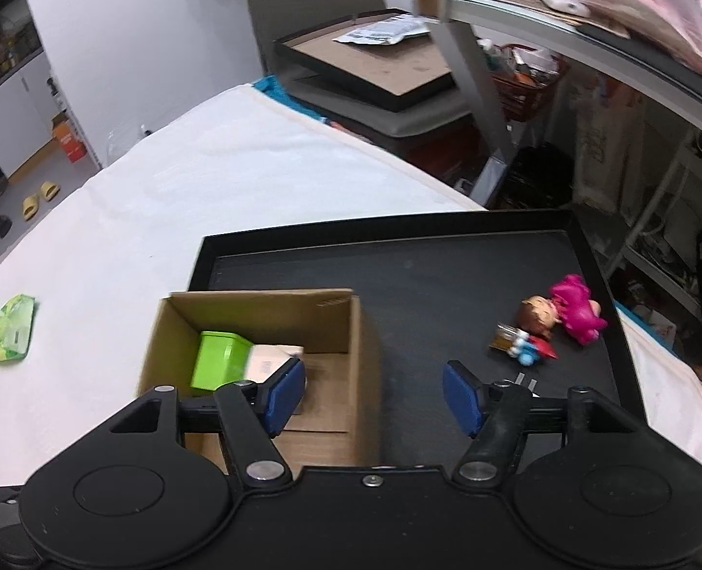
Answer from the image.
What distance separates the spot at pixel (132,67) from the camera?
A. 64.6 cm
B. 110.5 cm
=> B. 110.5 cm
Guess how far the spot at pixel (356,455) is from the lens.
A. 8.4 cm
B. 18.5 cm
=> B. 18.5 cm
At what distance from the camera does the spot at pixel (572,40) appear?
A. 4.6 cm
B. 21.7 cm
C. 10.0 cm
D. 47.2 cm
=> B. 21.7 cm
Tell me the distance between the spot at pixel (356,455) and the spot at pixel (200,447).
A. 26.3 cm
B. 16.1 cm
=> B. 16.1 cm
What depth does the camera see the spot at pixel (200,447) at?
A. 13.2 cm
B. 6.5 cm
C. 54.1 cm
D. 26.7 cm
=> D. 26.7 cm
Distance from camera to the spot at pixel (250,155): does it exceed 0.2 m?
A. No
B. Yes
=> B. Yes
